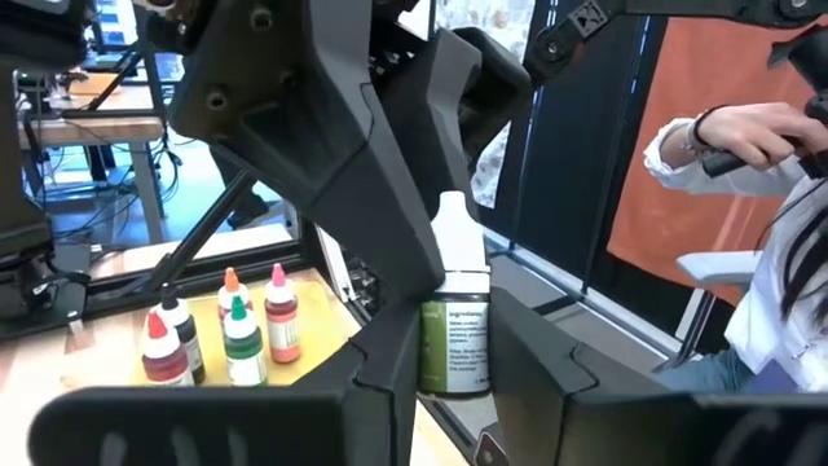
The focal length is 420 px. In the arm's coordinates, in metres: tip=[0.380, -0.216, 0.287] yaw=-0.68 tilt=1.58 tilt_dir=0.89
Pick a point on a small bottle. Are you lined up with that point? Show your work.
Small bottle: at (456, 317)
Where the gripper would land if it went straight down: (455, 310)
Offset right in the image ≈ -0.001 m
Offset up in the image ≈ -0.013 m
Image right, in the arm's axes = (cos(yaw), sin(yaw)) = (cos(-0.68), sin(-0.68)) = (0.778, -0.629)
Image up, in the arm's axes = (-sin(yaw), cos(yaw)) = (0.629, 0.778)
Move = offset right × image right + offset up × image up = -0.001 × (0.778, -0.629) + (-0.013) × (0.629, 0.778) = (-0.009, -0.009) m
Target = tip + move = (0.380, -0.216) + (-0.009, -0.009) = (0.371, -0.225) m
Length of the move = √((-0.009)² + (-0.009)²) = 0.013 m
Lined up (within 0.02 m)? 0.013 < 0.02, so yes
